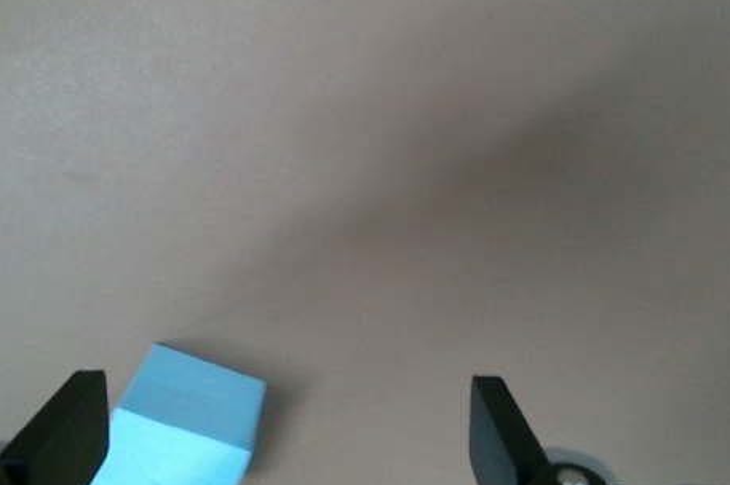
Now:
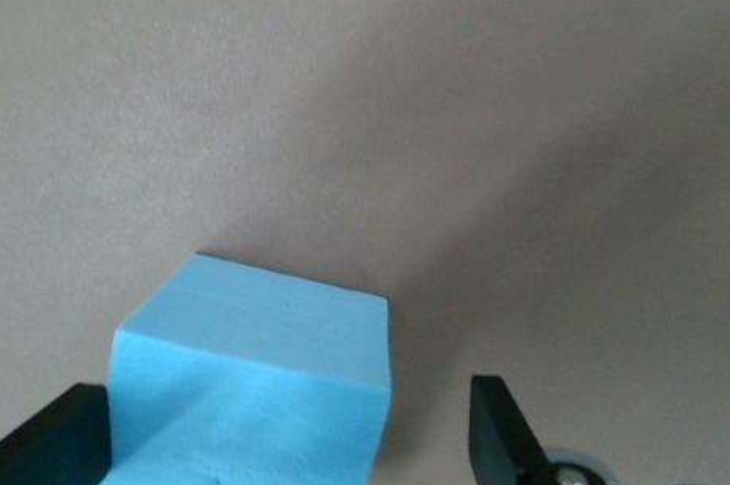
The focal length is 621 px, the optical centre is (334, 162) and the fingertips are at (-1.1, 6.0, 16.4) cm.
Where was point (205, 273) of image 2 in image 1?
[162, 360]
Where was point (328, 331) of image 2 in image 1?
[225, 406]
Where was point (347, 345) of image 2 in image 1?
[233, 416]
